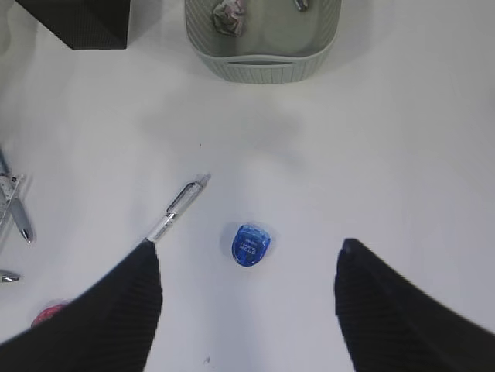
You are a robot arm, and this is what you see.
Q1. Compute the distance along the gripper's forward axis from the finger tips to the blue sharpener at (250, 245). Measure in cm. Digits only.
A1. 23.2

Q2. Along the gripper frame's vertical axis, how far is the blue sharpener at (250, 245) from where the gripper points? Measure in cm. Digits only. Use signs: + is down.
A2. 16.3

